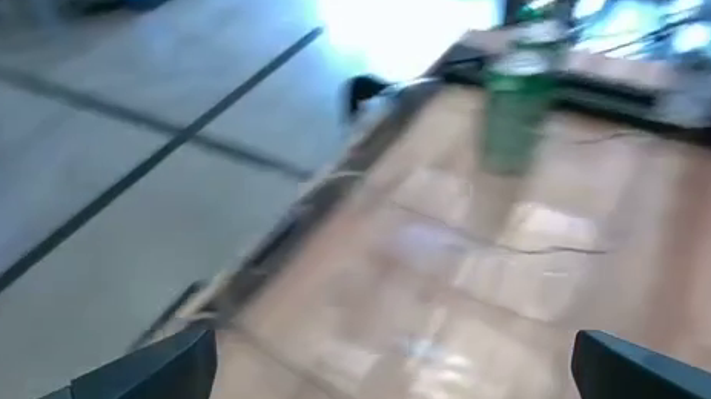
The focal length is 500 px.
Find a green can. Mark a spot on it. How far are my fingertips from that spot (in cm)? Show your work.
Where the fingertips would meet: at (397, 354), depth ≈ 11.0 cm
Green can: at (519, 79), depth ≈ 48.5 cm
Ahead = object depth - fingertip depth = 48.5 - 11.0 = 37.5 cm
Right of the fingertips ≈ 15.5 cm
Down from the fingertips ≈ -20.4 cm
Total distance = √(ahead² + right² + down²) = √(37.5² + 15.5² + (-20.4)²) = 45.4 cm
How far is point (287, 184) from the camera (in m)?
1.90
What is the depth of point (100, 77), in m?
2.55
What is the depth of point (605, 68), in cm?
69.6
